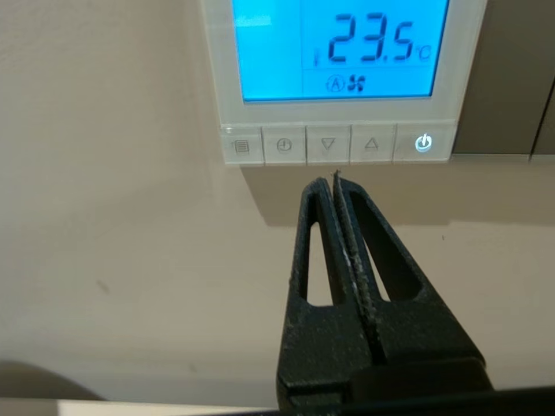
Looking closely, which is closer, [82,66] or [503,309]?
[82,66]

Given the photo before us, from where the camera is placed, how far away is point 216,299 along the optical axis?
21.2 cm

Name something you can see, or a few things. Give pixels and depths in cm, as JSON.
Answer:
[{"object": "power button", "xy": [423, 143], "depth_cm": 13.2}, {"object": "white wall control panel", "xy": [222, 69], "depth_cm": 12.3}, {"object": "down-arrow button", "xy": [328, 144], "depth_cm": 13.5}]

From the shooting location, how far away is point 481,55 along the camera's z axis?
11.7 cm

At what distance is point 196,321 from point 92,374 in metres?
0.107

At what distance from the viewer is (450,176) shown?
15.8 cm

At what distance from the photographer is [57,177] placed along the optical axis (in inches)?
6.74

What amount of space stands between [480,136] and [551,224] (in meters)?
0.075

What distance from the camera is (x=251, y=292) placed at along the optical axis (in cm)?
20.7

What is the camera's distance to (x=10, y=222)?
18.8 cm

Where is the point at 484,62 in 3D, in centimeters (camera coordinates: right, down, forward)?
(6.6, -4.7, 11.8)

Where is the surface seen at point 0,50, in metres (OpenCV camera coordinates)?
(-0.104, -0.059, 0.140)

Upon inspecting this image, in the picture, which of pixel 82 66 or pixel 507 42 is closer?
pixel 507 42

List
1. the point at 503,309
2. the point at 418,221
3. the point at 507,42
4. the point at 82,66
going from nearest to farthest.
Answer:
1. the point at 507,42
2. the point at 82,66
3. the point at 418,221
4. the point at 503,309

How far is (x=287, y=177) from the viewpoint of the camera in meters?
0.164

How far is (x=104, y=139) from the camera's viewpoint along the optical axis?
158 millimetres

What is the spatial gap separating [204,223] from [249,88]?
7.7 cm

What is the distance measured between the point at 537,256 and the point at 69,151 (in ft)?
0.735
